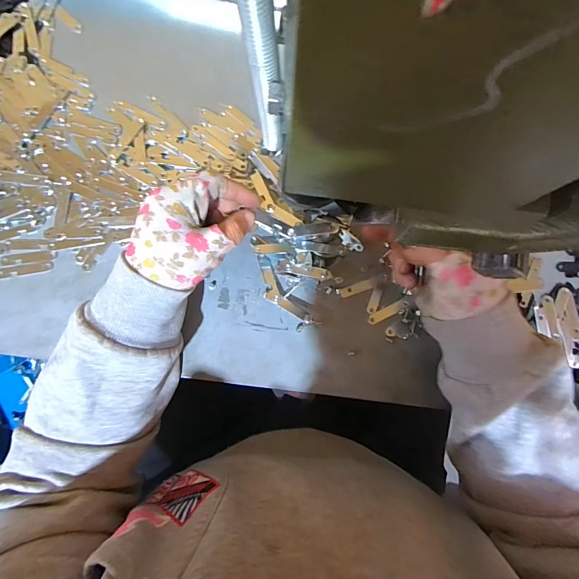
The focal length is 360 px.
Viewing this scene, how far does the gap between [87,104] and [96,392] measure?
28.8 centimetres

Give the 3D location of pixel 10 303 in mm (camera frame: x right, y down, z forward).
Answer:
(-273, 14, 356)

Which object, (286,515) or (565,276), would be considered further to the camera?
(565,276)

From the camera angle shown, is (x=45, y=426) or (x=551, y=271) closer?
(x=45, y=426)

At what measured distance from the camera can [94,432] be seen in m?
0.288

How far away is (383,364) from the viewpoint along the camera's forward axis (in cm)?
35.7

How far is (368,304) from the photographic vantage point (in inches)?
14.33

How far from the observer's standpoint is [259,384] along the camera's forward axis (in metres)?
0.358

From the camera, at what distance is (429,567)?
0.778ft

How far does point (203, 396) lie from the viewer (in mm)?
529

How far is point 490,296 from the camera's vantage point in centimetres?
26.8

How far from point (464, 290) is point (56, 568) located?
336 mm

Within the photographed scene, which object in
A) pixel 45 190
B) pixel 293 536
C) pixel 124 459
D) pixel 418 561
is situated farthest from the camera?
pixel 45 190

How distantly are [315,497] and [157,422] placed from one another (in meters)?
0.160

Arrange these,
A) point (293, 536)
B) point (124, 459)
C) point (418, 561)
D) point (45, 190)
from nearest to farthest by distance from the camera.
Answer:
1. point (418, 561)
2. point (293, 536)
3. point (124, 459)
4. point (45, 190)

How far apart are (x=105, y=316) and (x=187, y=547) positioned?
172 mm

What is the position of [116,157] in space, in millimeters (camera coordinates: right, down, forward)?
(-172, -132, 363)

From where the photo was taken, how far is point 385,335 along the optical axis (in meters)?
0.361

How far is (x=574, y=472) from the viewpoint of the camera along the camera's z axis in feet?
0.911

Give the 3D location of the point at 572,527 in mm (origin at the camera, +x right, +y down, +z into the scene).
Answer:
(211, 177, 271)

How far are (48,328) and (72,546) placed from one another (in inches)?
7.71

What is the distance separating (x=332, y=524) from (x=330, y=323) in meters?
0.168

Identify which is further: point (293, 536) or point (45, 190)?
point (45, 190)
